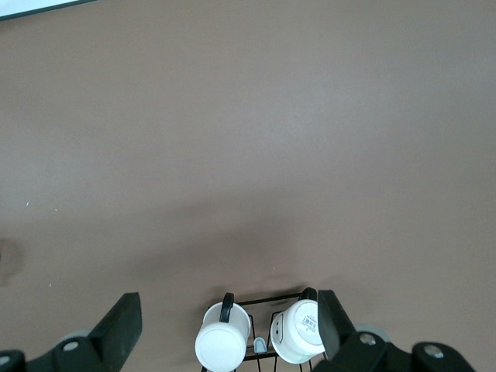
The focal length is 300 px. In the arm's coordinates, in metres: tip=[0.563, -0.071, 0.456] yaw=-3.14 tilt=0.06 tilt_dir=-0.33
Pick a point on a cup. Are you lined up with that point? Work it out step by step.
Cup: pixel (225, 331)
Spot straight below the gripper: (254, 194)
Error right in the picture ≈ -0.047 m
Error up in the picture ≈ -0.212 m
Picture right, in the arm's axes = (cos(yaw), sin(yaw)) = (cos(-3.14), sin(-3.14)) = (-1.000, -0.002)
Picture up, in the arm's axes = (-sin(yaw), cos(yaw)) = (0.002, -1.000)
Move = error right · picture right + error up · picture up = -0.047 · (-1.000, -0.002) + (-0.212) · (0.002, -1.000) = (0.047, 0.212) m
Goal = tip + move = (0.563, -0.071) + (0.047, 0.212) = (0.610, 0.141) m
Length of the move = √(0.047² + 0.212²) = 0.217 m
Lined up (within 0.02 m)? 0.217 ≥ 0.02, so no
